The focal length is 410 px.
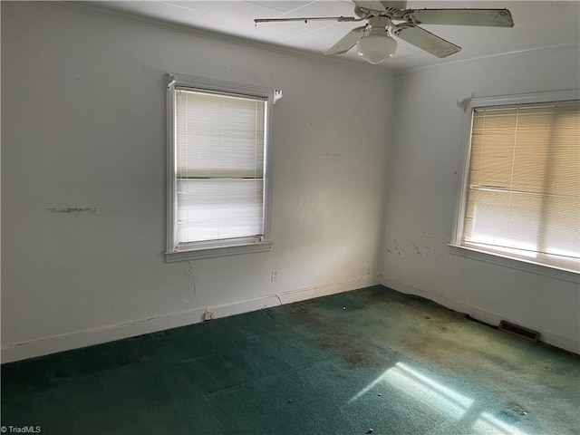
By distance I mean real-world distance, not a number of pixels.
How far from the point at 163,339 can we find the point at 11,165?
5.51ft

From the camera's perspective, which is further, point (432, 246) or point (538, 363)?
point (432, 246)

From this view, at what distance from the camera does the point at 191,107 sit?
11.1 ft

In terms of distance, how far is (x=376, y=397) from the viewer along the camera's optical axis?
265 centimetres

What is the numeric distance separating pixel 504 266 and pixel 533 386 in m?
1.22

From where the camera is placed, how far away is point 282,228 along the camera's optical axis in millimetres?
4078

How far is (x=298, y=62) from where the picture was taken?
393 centimetres

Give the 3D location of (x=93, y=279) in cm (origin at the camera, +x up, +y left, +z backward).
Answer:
(-47, 149, -311)

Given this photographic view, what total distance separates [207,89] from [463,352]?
303 centimetres

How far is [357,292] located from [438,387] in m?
1.92

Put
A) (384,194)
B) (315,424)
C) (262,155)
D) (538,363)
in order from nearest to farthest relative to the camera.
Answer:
(315,424) → (538,363) → (262,155) → (384,194)

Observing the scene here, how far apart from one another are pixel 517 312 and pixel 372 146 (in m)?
2.22

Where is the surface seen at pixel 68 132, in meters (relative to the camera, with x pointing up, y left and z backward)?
(0.60, 1.57, -2.89)

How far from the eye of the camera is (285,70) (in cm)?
386

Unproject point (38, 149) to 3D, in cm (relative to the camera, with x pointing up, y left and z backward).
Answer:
(47, 172, -280)

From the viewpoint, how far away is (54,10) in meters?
2.76

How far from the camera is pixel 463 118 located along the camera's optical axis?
4047 mm

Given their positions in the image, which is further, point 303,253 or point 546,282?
point 303,253

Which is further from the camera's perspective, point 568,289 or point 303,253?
point 303,253

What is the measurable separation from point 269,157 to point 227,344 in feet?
5.62

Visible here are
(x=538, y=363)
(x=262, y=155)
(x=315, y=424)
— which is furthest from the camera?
(x=262, y=155)

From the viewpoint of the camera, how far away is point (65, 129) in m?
2.88

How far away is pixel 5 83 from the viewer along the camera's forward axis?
2.65 metres
